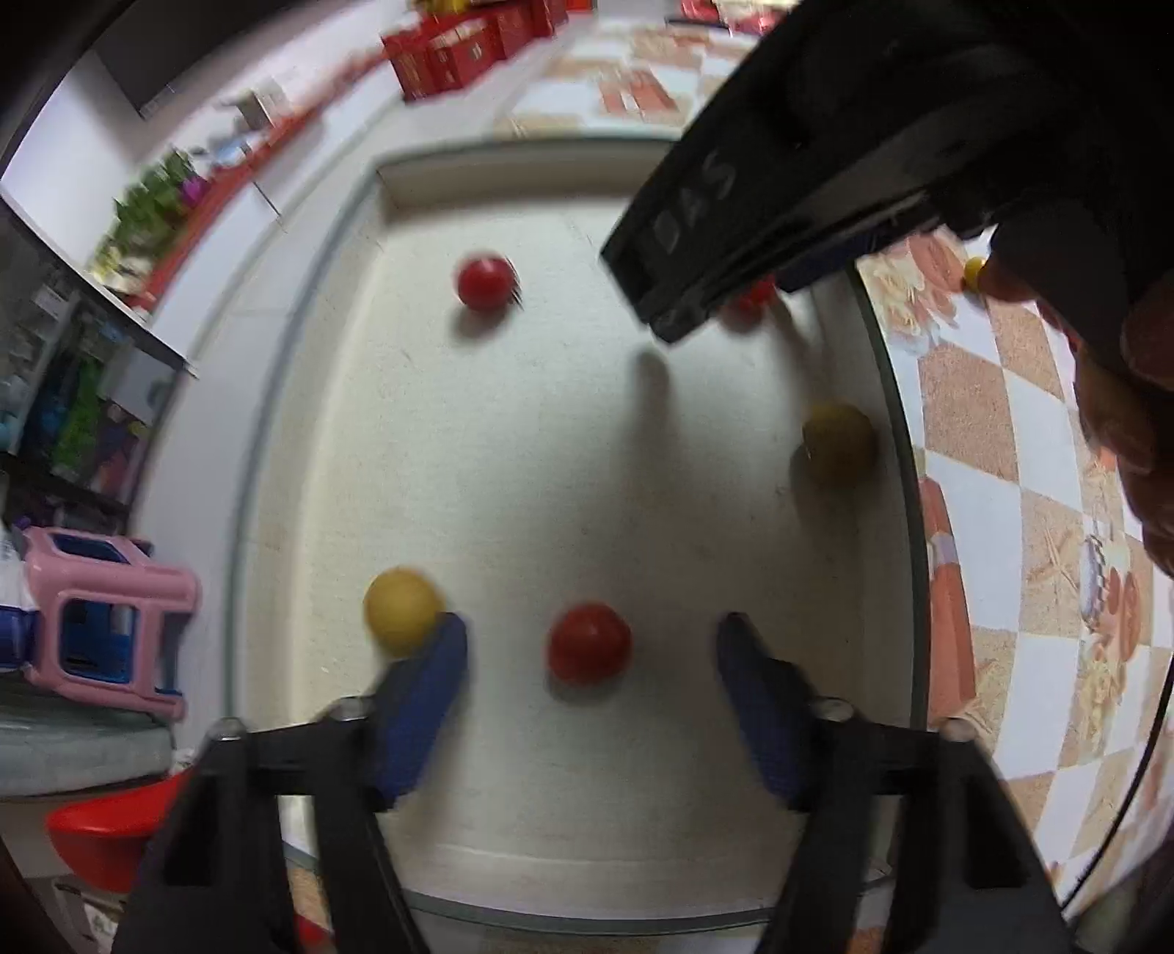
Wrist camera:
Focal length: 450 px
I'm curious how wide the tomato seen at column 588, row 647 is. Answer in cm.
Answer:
It measures about 2.2 centimeters.
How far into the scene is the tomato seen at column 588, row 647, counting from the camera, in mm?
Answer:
Somewhere near 112 millimeters.
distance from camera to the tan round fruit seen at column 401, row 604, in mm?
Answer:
117 millimeters, roughly.
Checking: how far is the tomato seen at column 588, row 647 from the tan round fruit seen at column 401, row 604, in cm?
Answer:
I get 5.4 centimeters.
